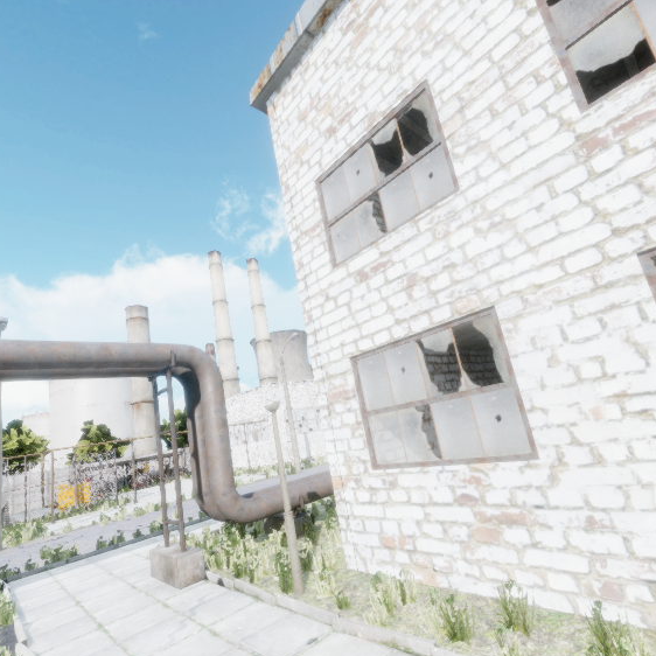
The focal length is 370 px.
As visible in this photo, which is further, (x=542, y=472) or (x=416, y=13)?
(x=416, y=13)

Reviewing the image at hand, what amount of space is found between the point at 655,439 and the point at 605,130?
3545 mm

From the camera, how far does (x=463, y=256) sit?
18.7 feet

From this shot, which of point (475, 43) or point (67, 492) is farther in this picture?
point (67, 492)

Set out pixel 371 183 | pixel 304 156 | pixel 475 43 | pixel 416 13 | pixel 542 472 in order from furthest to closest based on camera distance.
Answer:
1. pixel 371 183
2. pixel 304 156
3. pixel 416 13
4. pixel 475 43
5. pixel 542 472

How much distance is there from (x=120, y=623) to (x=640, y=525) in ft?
26.2

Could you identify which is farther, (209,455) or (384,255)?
(209,455)

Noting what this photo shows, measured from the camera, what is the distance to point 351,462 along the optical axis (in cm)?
707

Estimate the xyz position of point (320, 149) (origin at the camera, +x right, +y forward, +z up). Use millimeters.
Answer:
(-165, 8219, 3813)

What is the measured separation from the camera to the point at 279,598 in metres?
5.92

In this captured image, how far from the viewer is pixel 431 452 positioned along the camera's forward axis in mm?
9454

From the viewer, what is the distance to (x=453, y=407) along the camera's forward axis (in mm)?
10838

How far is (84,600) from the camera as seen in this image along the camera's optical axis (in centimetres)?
779

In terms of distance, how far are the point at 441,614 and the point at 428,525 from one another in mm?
1354

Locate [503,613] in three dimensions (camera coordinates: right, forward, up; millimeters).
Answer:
(2057, 4256, -3345)

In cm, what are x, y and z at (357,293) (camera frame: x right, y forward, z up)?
(57, 720, 65)

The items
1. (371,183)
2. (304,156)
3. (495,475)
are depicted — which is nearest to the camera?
(495,475)

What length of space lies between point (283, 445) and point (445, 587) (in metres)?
30.0

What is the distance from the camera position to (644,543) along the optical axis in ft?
13.0

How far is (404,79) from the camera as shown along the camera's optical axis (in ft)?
22.0

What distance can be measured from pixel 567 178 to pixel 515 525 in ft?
14.8

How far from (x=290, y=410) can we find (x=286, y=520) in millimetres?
22864

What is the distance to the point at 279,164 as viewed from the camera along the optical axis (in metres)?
9.31
